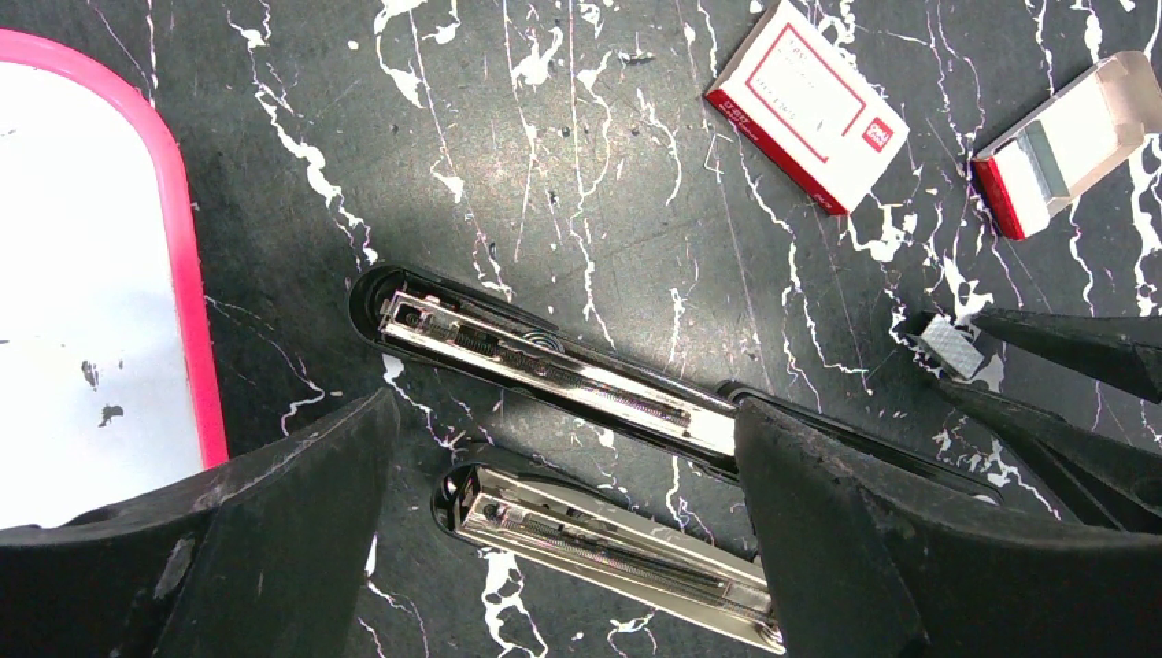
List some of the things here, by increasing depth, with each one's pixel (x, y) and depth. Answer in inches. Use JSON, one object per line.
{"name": "white tray with pink rim", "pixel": [108, 387], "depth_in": 5.0}
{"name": "red and white box", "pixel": [787, 88], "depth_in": 8.0}
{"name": "red and white box", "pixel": [1039, 167], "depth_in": 9.2}

